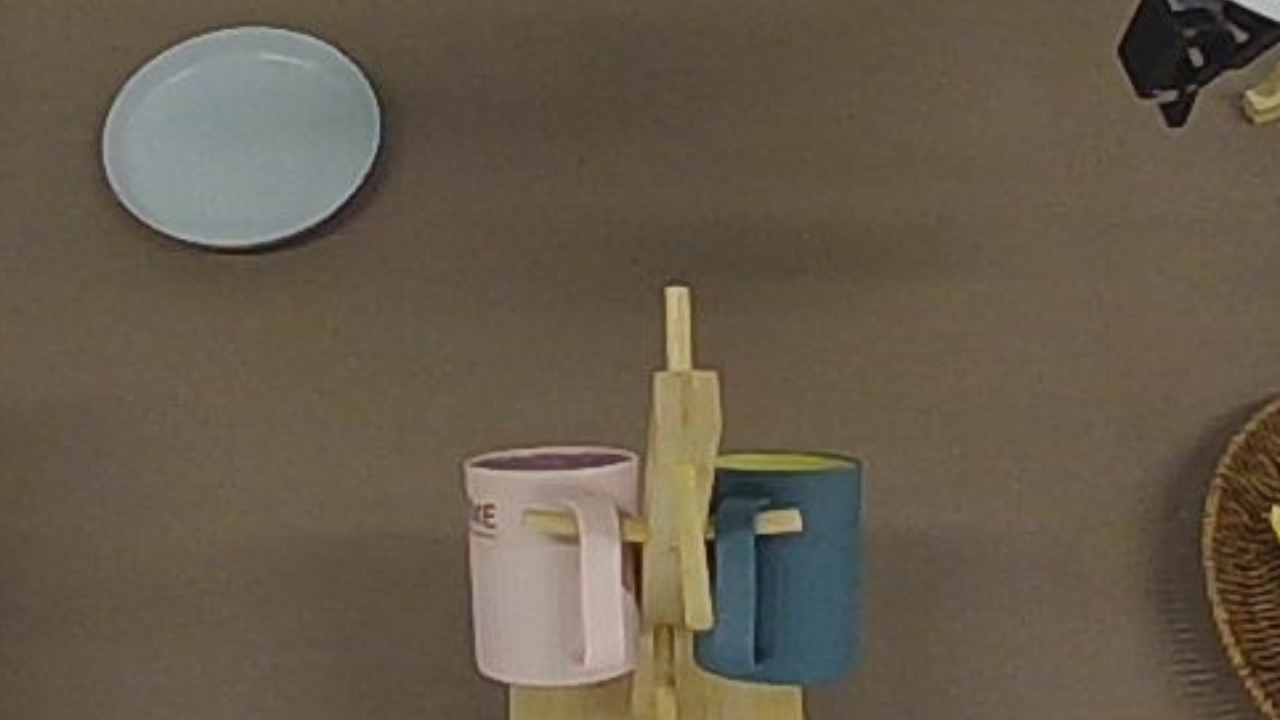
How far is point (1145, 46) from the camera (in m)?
0.726
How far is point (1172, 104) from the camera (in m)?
0.772
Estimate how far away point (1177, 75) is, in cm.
74.5
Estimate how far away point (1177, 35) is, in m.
0.700
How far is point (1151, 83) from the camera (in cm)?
73.3
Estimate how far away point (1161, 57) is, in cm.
71.6
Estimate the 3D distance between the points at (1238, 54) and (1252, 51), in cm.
0.6
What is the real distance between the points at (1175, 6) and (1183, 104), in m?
0.079
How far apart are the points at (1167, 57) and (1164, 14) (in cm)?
2.1
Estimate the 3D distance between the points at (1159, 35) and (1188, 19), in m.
0.018
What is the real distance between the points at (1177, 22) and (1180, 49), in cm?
1.7
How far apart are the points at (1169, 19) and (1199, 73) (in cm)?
4.9
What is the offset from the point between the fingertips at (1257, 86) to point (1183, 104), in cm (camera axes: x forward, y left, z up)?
-2.7, 4.6, -1.1
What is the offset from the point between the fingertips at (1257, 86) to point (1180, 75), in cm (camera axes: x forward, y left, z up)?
-4.8, 5.5, 0.1
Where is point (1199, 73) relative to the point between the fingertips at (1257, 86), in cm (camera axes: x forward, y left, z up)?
-5.4, 4.9, 0.2
